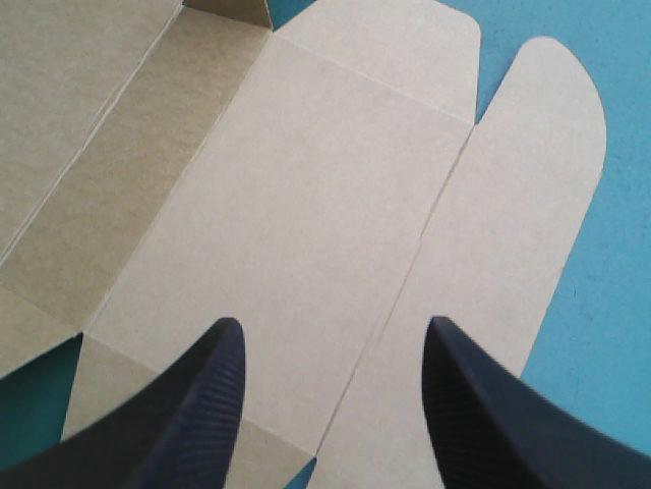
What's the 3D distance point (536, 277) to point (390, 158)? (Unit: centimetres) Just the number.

14.0

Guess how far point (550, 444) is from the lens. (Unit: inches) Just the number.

2.7

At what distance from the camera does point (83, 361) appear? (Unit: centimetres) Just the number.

35.9

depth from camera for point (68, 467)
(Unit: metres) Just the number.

0.064

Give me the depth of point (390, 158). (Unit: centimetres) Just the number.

40.0

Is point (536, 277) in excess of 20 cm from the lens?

yes

